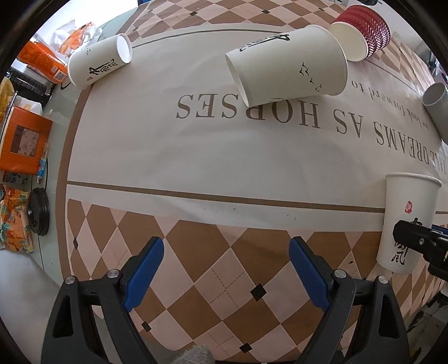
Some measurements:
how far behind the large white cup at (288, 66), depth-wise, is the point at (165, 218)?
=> 54 mm
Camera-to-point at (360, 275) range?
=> 124 mm
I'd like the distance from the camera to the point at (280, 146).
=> 145 mm
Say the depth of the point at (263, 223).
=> 141 mm
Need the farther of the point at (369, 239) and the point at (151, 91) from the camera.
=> the point at (151, 91)
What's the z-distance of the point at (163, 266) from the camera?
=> 147 mm
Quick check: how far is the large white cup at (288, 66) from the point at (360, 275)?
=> 211 mm
